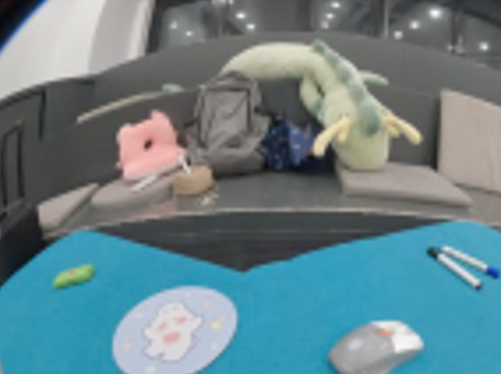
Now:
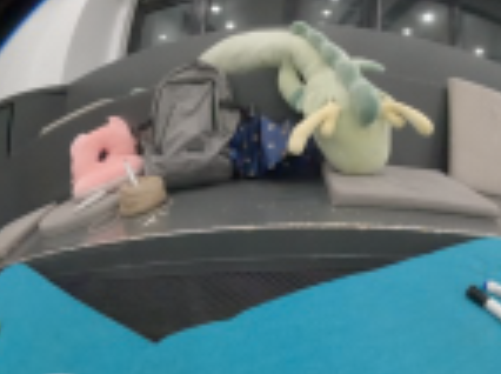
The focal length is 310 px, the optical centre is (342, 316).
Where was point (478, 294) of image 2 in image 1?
[433, 251]
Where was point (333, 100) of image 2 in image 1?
[346, 115]
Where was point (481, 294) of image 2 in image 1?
[435, 251]
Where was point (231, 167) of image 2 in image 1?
[263, 161]
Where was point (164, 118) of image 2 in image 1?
[207, 118]
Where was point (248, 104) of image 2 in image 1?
[276, 110]
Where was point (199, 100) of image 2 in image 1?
[237, 105]
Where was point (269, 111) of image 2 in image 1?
[293, 116]
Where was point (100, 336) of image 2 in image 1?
[206, 268]
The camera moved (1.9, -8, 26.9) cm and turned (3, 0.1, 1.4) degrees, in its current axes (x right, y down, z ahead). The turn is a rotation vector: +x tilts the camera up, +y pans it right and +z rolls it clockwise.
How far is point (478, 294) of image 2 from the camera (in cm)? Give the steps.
Match in image 1: (433, 251)
Lens distortion: too large to triangulate
Depth ≈ 35.8 cm
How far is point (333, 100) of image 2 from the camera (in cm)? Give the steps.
Match in image 1: (346, 115)
Lens distortion: too large to triangulate
Depth ≈ 65.2 cm
